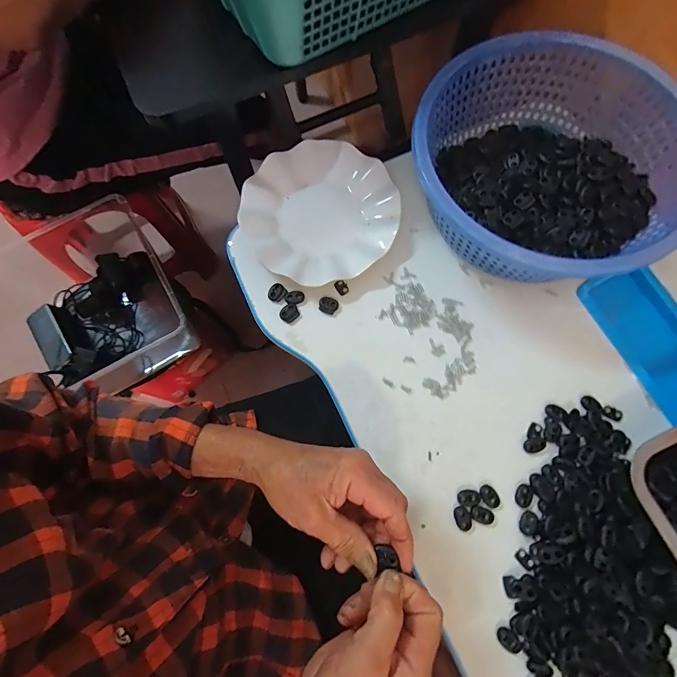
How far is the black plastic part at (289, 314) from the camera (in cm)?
43.0
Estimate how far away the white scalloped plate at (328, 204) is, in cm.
45.3
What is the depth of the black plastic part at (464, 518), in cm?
36.5
